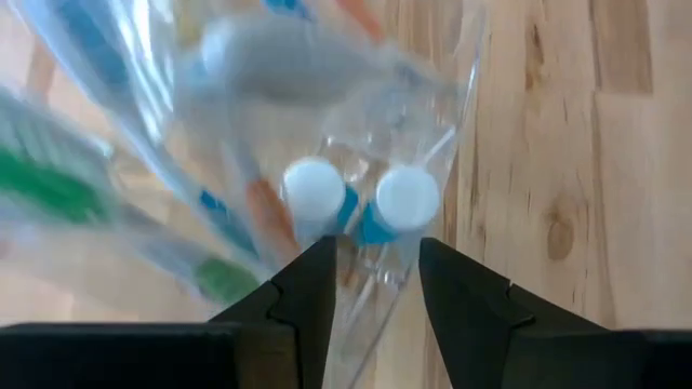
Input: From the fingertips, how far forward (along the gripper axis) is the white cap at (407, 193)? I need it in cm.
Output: Around 1.8 cm.
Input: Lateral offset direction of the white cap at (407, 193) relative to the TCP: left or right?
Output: Right.
